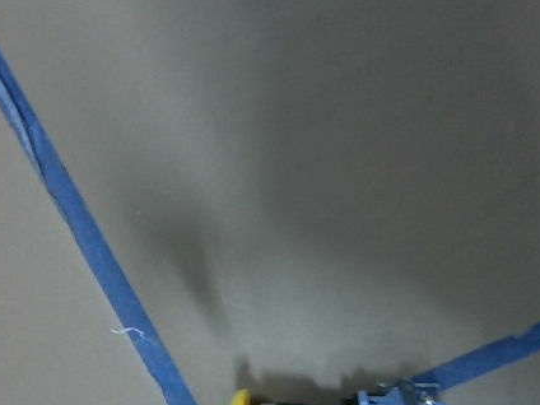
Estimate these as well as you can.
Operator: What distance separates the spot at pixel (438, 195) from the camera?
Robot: 19.8 centimetres
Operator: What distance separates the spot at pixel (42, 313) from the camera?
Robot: 21.9 centimetres
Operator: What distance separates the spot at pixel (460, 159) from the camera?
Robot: 19.5 centimetres
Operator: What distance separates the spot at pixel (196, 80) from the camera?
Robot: 20.2 centimetres
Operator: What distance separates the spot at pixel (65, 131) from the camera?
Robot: 20.9 centimetres
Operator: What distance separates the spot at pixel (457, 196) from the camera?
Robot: 19.7 centimetres
